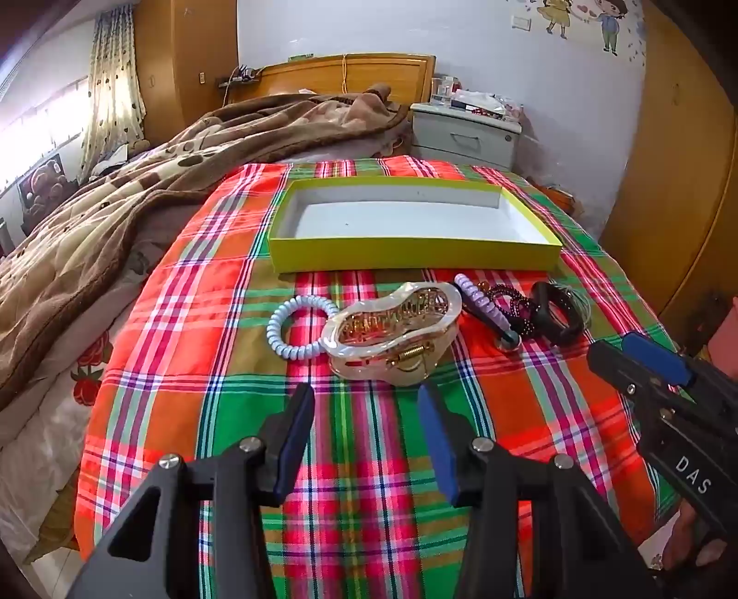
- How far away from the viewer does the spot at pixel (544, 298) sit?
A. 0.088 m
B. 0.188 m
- B
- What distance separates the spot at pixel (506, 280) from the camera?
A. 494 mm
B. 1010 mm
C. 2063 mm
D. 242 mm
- D
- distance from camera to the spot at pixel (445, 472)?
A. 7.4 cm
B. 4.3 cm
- A
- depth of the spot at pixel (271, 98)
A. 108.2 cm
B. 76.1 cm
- A
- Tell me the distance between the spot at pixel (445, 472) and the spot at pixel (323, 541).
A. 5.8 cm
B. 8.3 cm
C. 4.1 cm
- B
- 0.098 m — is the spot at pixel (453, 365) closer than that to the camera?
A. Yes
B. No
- B
